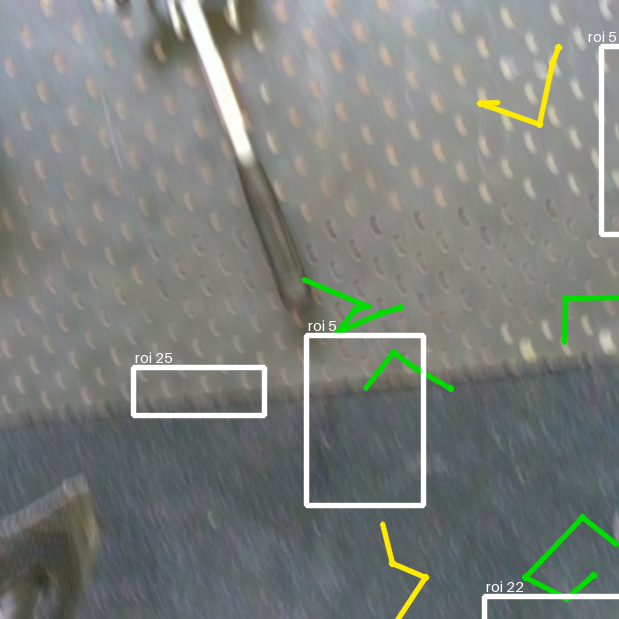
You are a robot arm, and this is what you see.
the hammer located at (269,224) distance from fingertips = 9.4 in
